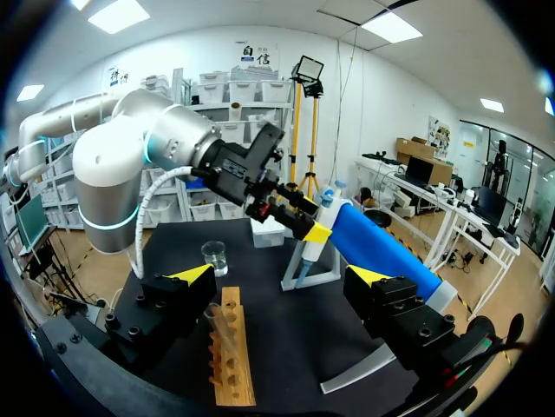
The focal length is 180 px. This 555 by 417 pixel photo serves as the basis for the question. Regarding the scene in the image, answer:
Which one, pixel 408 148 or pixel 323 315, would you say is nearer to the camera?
pixel 323 315

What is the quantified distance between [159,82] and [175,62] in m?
0.596

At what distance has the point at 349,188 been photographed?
2812 mm

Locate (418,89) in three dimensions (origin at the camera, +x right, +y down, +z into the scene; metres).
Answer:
(2.740, -2.270, 2.340)

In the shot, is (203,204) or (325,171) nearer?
(203,204)

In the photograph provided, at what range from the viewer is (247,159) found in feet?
0.694

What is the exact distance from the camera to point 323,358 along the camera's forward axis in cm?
25.7

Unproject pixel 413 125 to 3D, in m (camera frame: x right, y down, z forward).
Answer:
(2.551, -1.509, 2.626)

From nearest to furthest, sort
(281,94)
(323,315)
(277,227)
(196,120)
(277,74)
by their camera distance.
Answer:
(196,120), (323,315), (277,227), (281,94), (277,74)

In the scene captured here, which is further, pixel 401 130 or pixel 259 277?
pixel 401 130

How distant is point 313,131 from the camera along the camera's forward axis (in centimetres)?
192.8

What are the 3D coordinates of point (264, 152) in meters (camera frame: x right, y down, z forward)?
(-0.021, -0.061, 0.211)

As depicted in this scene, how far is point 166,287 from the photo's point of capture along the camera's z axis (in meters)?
0.076

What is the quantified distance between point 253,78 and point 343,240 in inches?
91.14

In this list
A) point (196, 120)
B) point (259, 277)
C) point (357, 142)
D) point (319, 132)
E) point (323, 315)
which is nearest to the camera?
point (196, 120)

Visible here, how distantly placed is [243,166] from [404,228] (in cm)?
267.5

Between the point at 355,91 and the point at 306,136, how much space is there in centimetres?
109.5

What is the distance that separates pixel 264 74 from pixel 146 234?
8.119ft

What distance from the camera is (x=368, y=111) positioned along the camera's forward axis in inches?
93.00

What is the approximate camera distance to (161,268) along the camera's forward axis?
452 mm

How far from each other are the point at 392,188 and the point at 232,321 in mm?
3062

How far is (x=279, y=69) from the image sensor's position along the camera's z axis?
1892 mm

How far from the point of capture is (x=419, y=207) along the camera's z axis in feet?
7.863
